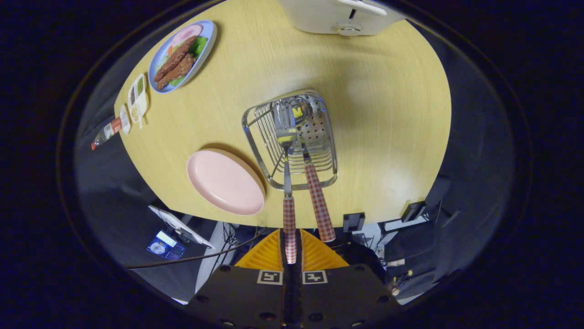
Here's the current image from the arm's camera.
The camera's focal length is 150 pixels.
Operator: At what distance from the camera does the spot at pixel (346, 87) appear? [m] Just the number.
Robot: 0.161
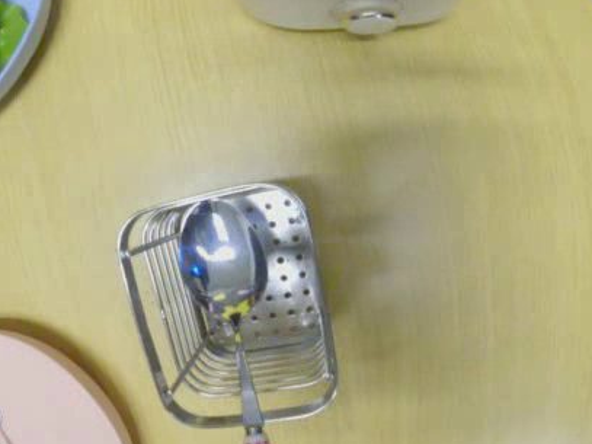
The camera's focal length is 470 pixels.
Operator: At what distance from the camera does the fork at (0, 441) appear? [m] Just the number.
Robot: 0.271
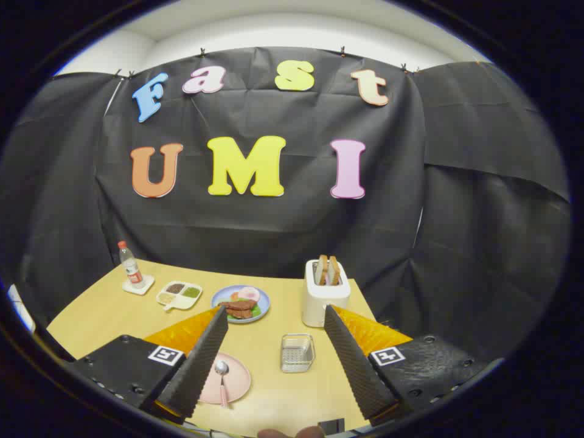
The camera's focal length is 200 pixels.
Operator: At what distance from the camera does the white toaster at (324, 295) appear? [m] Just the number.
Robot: 0.471
